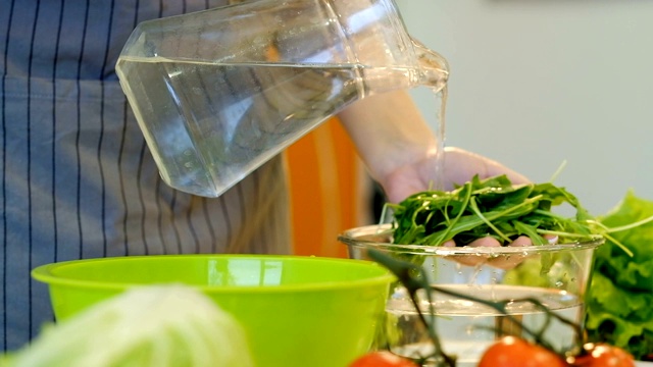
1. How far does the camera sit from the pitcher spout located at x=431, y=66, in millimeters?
1193
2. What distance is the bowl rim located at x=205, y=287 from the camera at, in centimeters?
81.0
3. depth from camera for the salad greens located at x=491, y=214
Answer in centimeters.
128.5
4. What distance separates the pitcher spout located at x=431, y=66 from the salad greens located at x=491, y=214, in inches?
6.8
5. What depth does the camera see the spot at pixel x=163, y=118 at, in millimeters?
1186
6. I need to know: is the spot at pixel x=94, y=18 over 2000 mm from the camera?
No.
